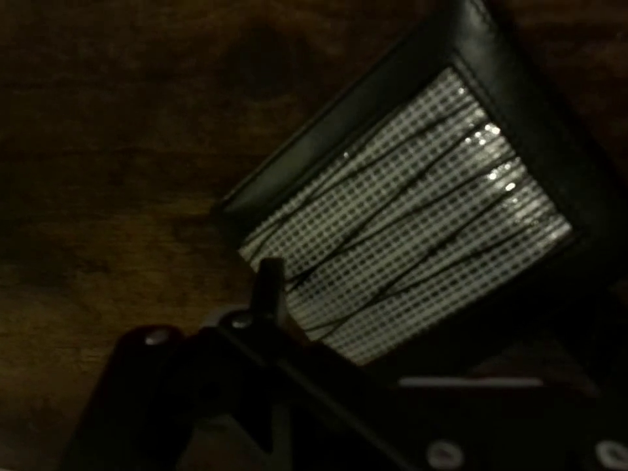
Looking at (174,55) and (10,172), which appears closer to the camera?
(174,55)

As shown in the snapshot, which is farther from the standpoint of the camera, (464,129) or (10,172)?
(10,172)

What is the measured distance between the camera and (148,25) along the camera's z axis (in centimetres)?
17.4

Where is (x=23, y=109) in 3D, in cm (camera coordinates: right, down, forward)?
(-12.1, -5.3, 20.4)

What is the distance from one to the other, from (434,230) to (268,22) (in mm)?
88

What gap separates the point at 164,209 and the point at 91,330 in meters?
0.083

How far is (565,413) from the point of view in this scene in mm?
87

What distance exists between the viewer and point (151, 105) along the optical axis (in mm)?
185

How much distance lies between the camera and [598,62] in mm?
136

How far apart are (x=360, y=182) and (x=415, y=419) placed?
0.086m

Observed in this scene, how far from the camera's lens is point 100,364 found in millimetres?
244

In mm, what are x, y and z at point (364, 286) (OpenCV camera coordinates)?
(17, 17, 158)

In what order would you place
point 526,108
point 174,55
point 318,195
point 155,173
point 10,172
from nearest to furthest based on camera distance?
point 526,108, point 318,195, point 174,55, point 155,173, point 10,172

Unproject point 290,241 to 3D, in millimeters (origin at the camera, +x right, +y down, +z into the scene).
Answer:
(-8, 2, 163)

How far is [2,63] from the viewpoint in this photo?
7.82 inches

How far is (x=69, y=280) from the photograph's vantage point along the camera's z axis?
0.756ft

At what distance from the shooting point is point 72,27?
183 mm

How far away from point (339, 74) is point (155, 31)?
7.0cm

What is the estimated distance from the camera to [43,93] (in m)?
0.198

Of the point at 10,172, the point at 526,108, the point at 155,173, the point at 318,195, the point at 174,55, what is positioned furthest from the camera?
the point at 10,172

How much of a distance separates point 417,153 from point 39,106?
158 mm

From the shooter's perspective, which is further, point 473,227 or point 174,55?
point 174,55
